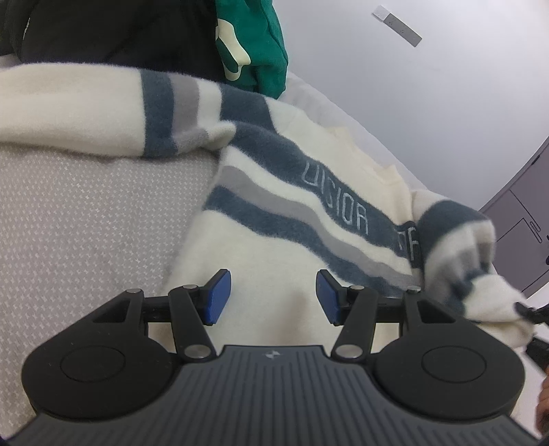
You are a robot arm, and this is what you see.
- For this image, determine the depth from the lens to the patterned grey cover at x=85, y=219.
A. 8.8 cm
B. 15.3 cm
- B
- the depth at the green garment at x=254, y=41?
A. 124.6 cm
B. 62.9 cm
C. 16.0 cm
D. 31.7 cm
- D
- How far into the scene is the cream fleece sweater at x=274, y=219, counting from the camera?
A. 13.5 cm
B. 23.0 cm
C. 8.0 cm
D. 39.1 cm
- B
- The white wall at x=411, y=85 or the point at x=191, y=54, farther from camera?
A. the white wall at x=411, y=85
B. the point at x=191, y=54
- A
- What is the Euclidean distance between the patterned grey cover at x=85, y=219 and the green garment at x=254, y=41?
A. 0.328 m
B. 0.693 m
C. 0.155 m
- A
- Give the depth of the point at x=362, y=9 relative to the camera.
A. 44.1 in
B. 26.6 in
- A
